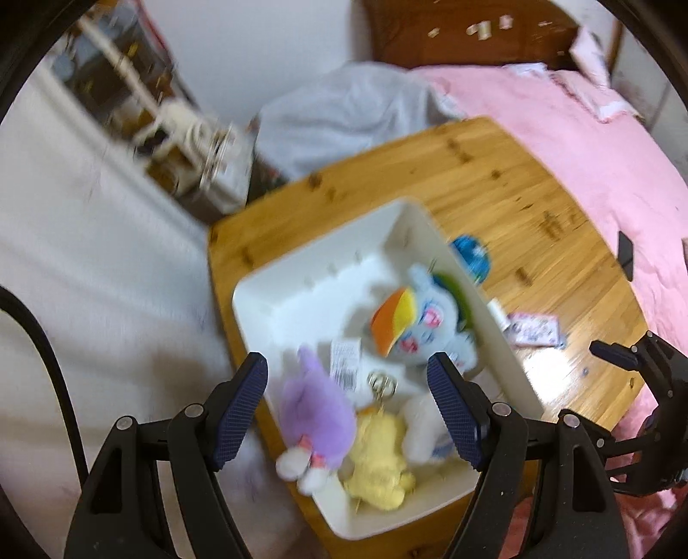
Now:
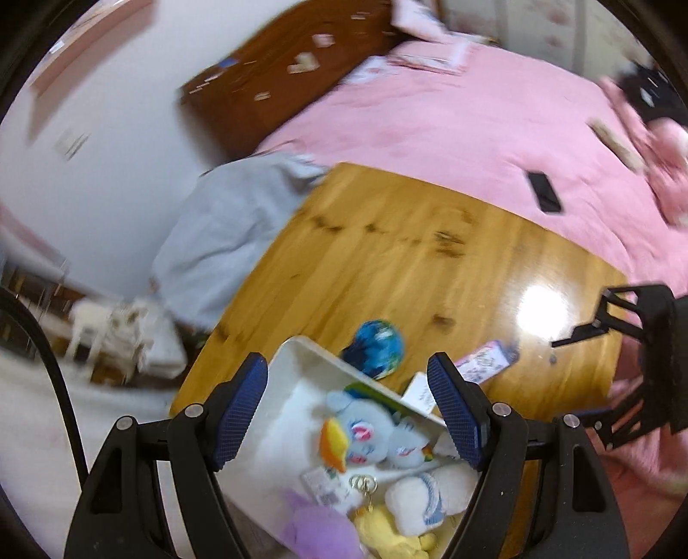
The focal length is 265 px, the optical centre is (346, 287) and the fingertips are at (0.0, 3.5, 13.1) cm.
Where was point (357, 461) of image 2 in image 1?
[407, 346]
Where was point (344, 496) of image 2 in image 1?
[357, 388]
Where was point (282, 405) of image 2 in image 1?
[347, 265]
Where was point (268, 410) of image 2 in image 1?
[332, 261]
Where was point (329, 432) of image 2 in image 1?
[399, 301]
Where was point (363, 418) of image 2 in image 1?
[440, 303]
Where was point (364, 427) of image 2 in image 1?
[436, 313]
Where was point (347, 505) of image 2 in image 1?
[355, 398]
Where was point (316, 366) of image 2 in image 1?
[406, 245]
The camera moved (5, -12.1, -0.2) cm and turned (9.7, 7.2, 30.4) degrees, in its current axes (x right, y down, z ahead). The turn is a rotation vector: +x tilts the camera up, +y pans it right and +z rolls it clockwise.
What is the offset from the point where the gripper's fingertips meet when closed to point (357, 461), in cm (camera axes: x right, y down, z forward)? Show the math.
Match in image 1: (407, 346)
Lens distortion: too large to triangulate
Estimated depth ≈ 24.8 cm
Right of the camera ≈ 1.2 cm
Down from the camera ≈ 19.4 cm
From the fingertips = (right, down, depth) - fingertips = (1.2, 19.4, 24.8) - (0.0, 3.5, 13.1) = (1.2, 15.9, 11.7) cm
Between the fingers? no
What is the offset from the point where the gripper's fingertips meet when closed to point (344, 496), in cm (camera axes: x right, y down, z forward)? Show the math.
Match in image 1: (357, 388)
Lens distortion: too large to triangulate
Estimated depth ≈ 24.4 cm
Right of the camera ≈ -0.3 cm
Down from the camera ≈ 25.2 cm
From the fingertips = (right, down, depth) - fingertips = (-0.3, 25.2, 24.4) - (0.0, 3.5, 13.1) = (-0.3, 21.7, 11.3) cm
Between the fingers? no
